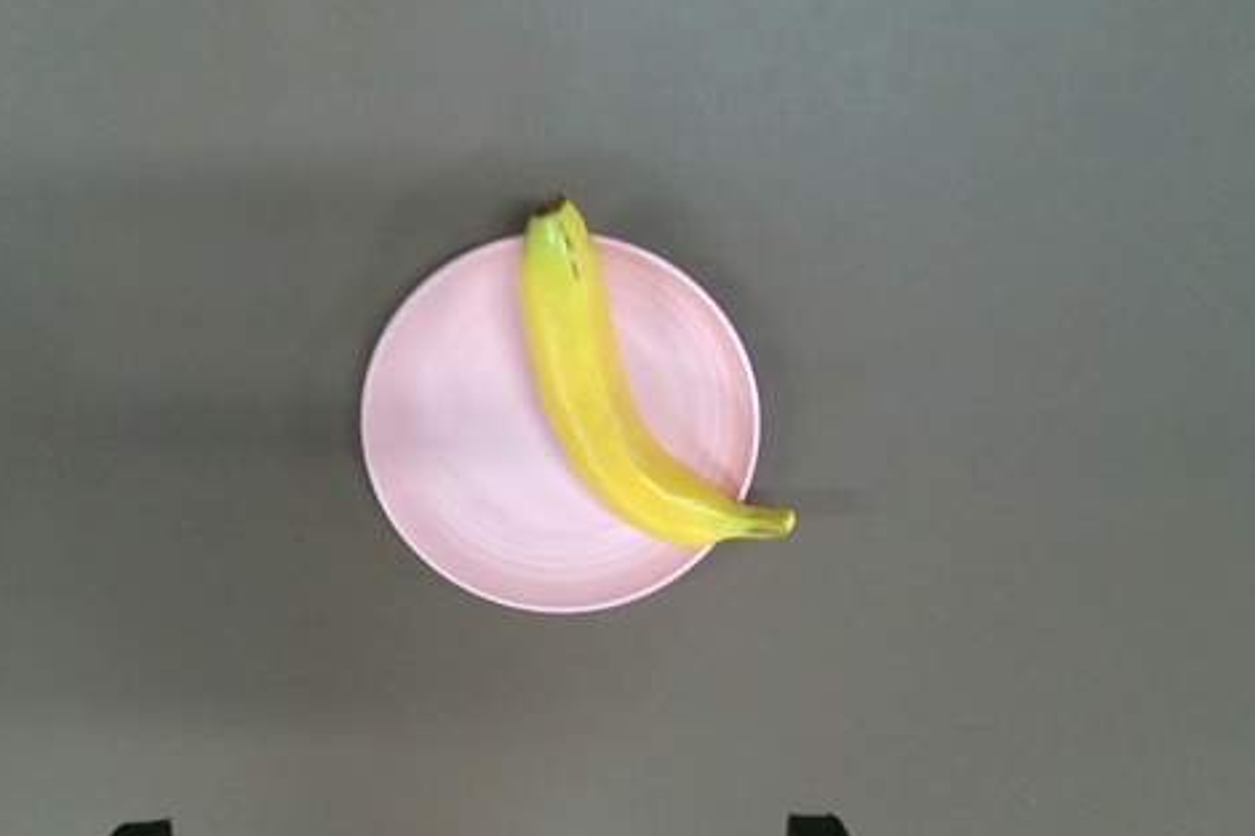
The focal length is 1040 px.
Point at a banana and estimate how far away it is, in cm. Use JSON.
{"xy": [607, 442], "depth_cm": 49.8}
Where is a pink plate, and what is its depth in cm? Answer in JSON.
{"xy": [476, 484], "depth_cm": 54.0}
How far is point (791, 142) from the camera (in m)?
0.48
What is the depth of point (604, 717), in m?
0.59
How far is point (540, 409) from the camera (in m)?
0.53
